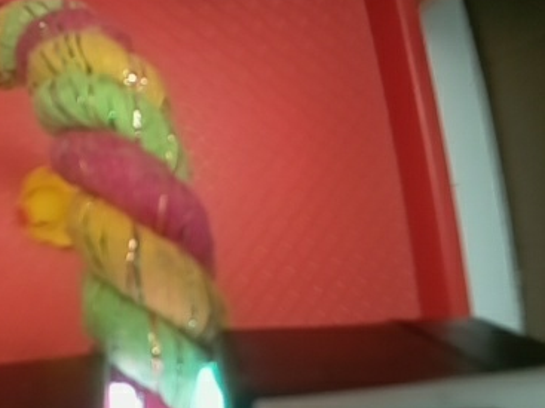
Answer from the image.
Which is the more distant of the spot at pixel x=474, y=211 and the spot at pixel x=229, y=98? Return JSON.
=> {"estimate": "spot at pixel x=474, y=211"}
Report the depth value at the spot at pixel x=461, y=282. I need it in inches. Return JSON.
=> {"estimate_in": 9.1}
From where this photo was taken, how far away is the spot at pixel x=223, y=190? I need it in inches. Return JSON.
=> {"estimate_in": 8.6}
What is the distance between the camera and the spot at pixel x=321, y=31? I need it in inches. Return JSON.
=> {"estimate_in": 9.4}
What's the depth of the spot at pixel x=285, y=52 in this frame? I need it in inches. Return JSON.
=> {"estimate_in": 9.1}
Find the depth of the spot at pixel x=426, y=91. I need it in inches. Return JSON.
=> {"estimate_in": 9.1}
